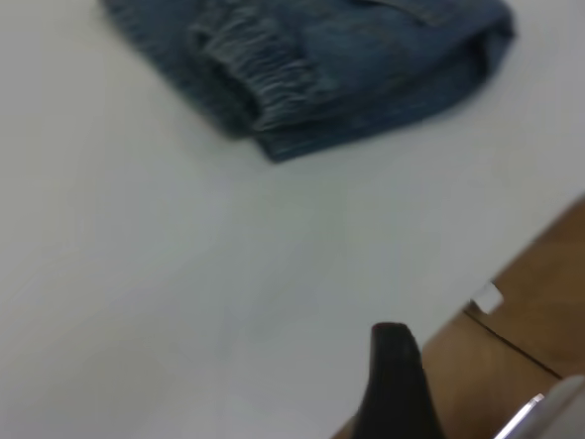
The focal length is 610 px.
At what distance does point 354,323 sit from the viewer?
1.338 feet

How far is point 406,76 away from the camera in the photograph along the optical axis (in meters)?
0.47

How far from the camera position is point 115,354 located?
0.39 m

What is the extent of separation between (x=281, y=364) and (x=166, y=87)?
0.24m

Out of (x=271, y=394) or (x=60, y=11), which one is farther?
(x=60, y=11)

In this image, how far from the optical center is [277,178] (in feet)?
1.50

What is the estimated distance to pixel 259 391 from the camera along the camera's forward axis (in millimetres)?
382

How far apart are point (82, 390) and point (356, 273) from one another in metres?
0.19

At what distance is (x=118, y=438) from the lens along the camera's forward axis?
1.188 feet

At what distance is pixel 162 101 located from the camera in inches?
19.09

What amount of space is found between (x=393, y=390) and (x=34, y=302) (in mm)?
356

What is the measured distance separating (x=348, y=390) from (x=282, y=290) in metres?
0.08

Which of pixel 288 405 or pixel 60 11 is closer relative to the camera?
pixel 288 405

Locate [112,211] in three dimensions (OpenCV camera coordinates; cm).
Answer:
(-12.8, -0.6, 43.6)

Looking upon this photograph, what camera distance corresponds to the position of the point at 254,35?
45.1 centimetres

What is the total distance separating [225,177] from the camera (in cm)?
45.5

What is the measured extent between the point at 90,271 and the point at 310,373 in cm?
16.3

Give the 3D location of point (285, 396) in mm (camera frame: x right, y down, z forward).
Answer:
(-5, 112, 382)

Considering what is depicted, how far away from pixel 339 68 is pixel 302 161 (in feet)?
0.25

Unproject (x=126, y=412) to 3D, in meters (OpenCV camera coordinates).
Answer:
(-0.101, 0.118, 0.370)
